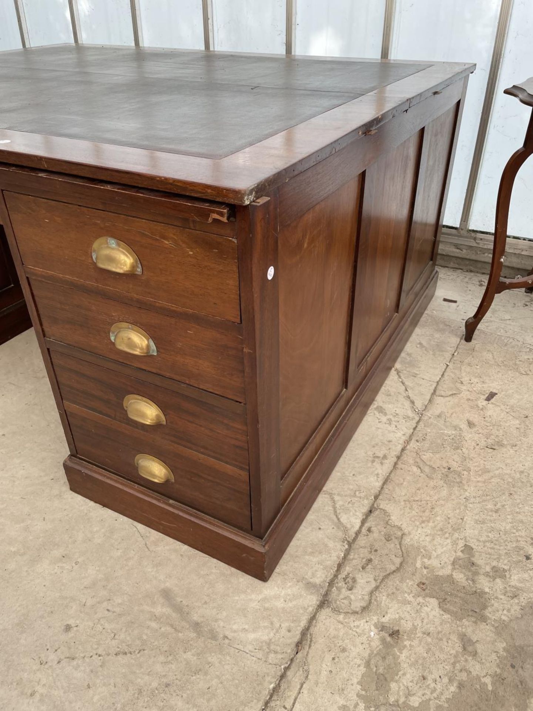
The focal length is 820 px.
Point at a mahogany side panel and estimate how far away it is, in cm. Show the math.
Pixel: (315, 312)
Endpoints: (285, 472), (311, 171)
Apparent size = √((311 − 285)² + (472 − 171)²) = 302 px
Physical size ≈ 51.9 cm
Depth = focal length × physical size ÷ apparent size = 820 × 51.9 ÷ 302 = 140.9 cm
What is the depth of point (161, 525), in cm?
155.4
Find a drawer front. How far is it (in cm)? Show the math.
Pixel: (128, 251)
Endpoints: (10, 220), (237, 286)
Apparent size = √((237 − 10)² + (286 − 220)²) = 236 px
Physical size ≈ 35.3 cm
Depth = focal length × physical size ÷ apparent size = 820 × 35.3 ÷ 236 = 122.7 cm
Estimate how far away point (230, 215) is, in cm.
110.0
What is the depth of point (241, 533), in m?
1.447
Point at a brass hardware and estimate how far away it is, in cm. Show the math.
Pixel: (115, 257)
Endpoints: (92, 245), (142, 269)
Apparent size = √((142 − 92)² + (269 − 245)²) = 55 px
Physical size ≈ 8.4 cm
Depth = focal length × physical size ÷ apparent size = 820 × 8.4 ÷ 55 = 125.2 cm
